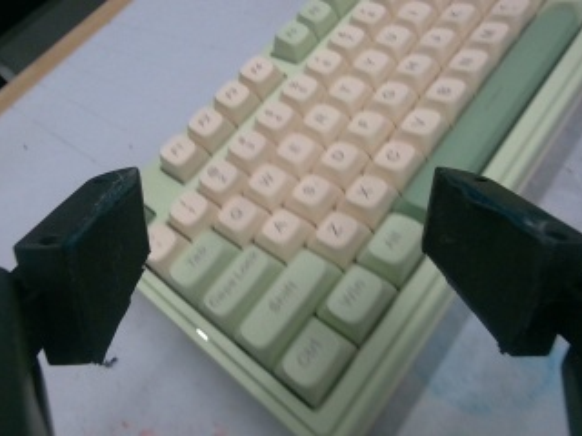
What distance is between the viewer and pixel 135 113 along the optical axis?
27.1cm

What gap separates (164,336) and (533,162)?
0.166 metres

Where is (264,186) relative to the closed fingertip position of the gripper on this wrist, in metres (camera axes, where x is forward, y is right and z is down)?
(0.052, -0.009, -0.008)

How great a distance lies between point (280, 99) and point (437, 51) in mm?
72

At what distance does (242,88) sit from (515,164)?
12.0cm

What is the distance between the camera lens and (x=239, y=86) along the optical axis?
0.618 feet

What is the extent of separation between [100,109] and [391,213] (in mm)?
241

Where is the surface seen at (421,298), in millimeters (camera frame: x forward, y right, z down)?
(130, 42, 26)

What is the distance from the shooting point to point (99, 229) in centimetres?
7.7

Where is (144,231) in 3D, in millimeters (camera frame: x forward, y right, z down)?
(98, -37, 3)

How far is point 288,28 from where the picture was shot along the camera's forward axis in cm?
20.3

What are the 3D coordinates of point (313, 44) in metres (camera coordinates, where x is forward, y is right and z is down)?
(0.203, 0.011, -0.089)

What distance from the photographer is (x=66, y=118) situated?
0.961 feet

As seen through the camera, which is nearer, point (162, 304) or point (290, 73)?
point (162, 304)

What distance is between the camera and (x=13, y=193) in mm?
259

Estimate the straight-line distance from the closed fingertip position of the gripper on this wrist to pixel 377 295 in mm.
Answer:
45

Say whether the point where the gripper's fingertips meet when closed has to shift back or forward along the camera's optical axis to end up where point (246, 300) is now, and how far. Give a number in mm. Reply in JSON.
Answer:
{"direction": "forward", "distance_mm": 29}

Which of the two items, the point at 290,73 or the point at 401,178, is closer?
the point at 401,178

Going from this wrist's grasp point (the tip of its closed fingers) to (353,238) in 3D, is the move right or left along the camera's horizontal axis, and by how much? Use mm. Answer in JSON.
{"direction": "right", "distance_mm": 24}

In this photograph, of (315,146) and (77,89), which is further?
(77,89)

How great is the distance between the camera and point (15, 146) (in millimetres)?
292

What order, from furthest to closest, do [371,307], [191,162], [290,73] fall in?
[290,73] > [191,162] > [371,307]

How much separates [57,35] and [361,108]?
1.642 meters

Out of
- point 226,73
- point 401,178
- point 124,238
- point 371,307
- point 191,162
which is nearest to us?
point 124,238

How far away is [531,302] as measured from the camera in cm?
7.5

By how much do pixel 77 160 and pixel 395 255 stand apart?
226 millimetres

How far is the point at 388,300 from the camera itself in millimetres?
130
